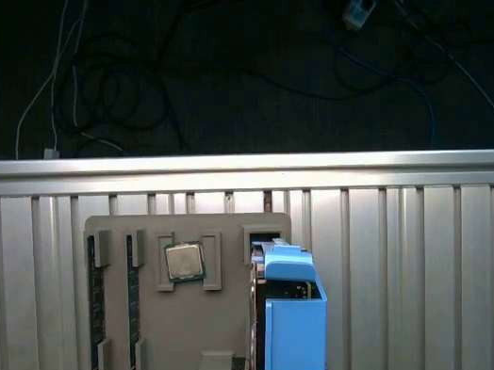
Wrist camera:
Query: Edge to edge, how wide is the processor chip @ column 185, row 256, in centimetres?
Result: 3.6 cm
